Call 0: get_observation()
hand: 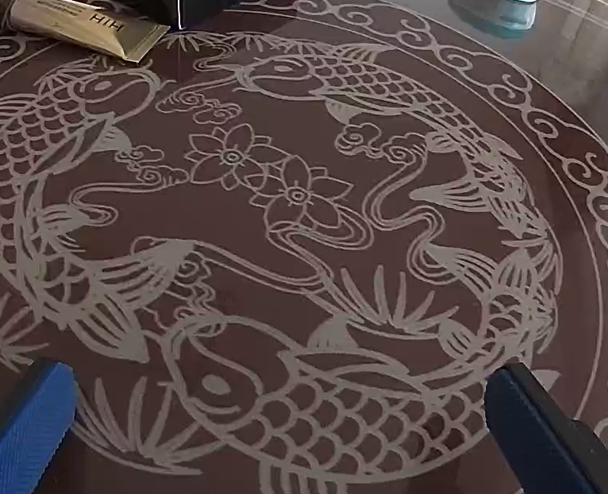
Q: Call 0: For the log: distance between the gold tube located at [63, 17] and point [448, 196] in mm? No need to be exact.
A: Just about 187 mm.
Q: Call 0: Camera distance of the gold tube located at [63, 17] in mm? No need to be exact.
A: Looks like 189 mm.
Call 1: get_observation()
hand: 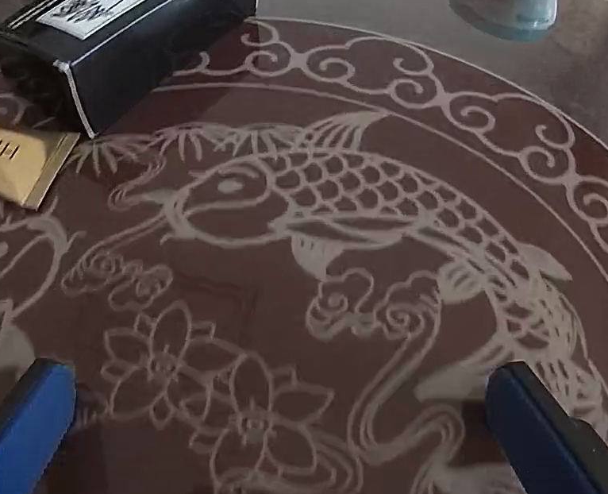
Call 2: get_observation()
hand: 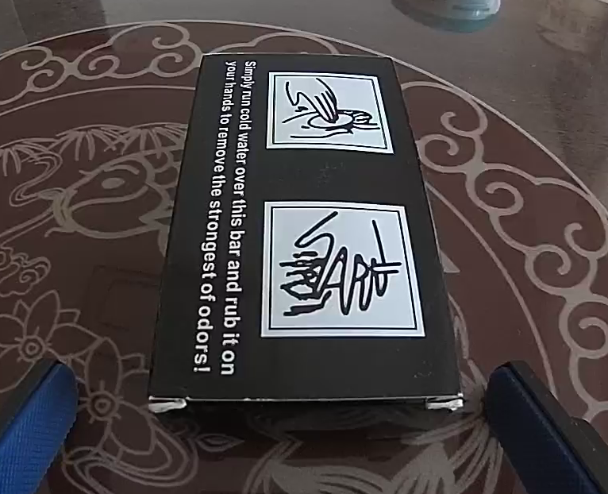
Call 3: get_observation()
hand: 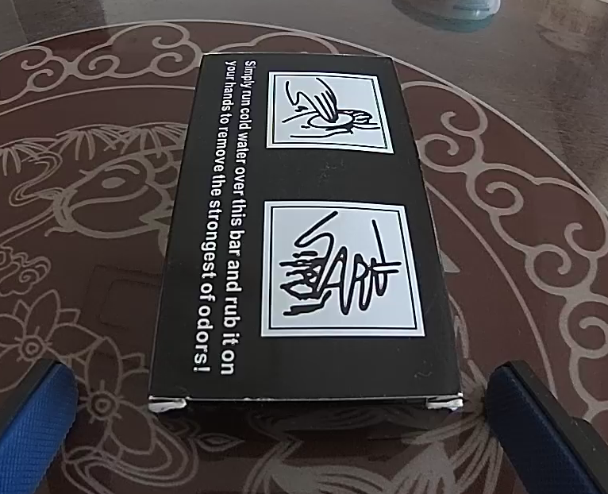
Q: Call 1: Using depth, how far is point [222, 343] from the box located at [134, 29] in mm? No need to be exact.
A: Somewhere around 109 mm.
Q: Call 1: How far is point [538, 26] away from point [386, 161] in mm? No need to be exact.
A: 147 mm or so.
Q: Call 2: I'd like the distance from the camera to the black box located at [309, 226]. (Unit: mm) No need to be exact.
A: Around 101 mm.
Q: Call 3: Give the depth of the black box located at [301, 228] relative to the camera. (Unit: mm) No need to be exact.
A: 101 mm.
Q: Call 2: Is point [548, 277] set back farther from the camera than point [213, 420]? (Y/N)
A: Y
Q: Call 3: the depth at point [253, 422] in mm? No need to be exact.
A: 113 mm from the camera.
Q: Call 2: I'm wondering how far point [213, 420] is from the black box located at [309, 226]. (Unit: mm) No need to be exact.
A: About 53 mm, straight-line.
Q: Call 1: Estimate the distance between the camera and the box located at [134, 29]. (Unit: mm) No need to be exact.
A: 148 mm, roughly.
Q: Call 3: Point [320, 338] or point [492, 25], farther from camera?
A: It's point [492, 25].
